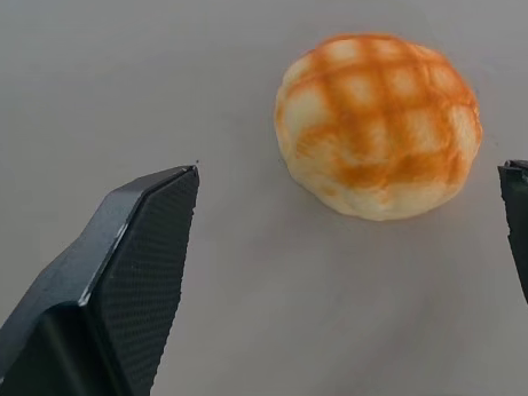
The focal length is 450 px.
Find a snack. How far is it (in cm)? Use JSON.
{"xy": [378, 124], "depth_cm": 16.9}
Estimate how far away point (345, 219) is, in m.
0.197
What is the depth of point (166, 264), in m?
0.081
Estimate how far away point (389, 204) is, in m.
0.178
